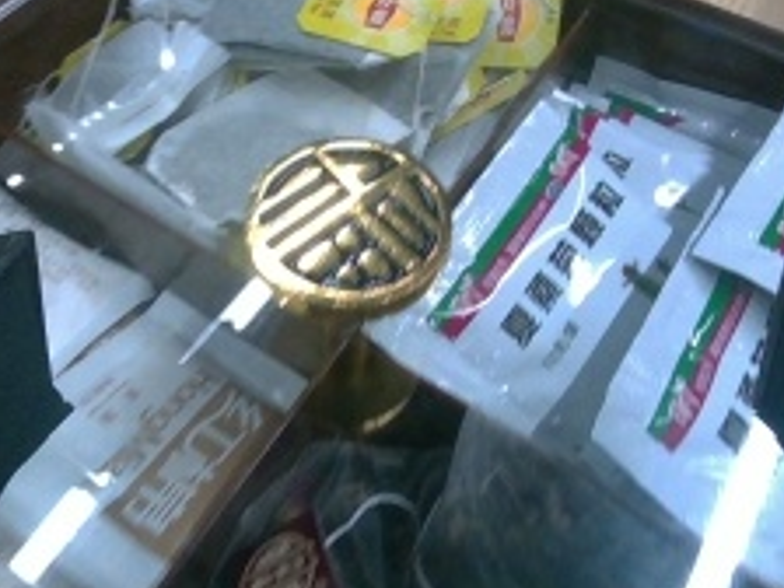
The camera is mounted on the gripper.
Operator: How far off is the gold disc near (351, 211) from whoever took this picture? Round it. Tell me briefly.
Robot: Looks like 0.12 m.
Operator: How wide do my fingers need to spread to hold the gold disc near (351, 211)? Round it. Tell me briefly.
Robot: Around 0.03 m, I'd say.
